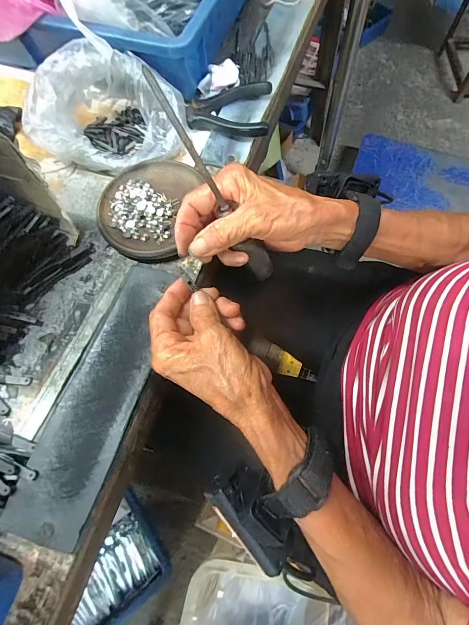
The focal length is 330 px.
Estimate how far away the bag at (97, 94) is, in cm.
34.1
